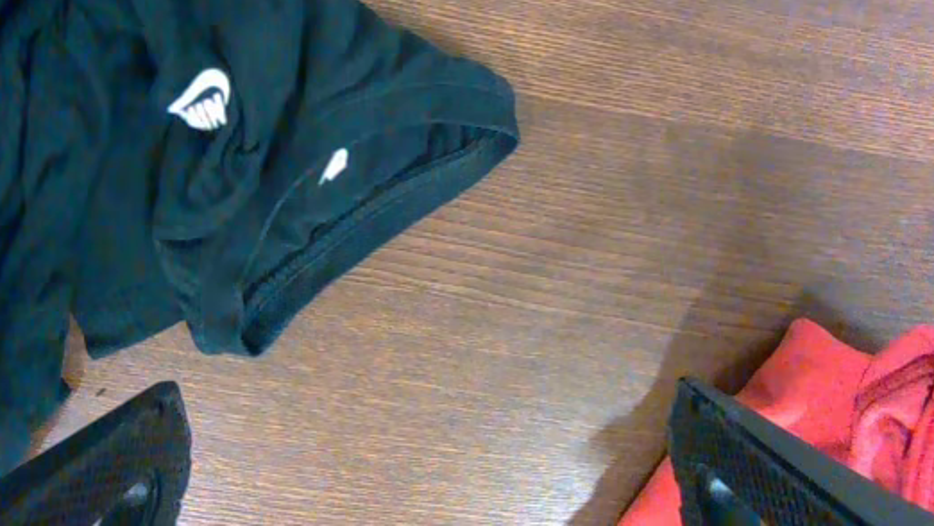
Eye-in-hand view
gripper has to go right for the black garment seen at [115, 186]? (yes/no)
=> No.
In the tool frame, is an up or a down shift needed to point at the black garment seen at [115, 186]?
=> down
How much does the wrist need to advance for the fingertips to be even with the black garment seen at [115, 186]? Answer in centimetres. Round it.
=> 17
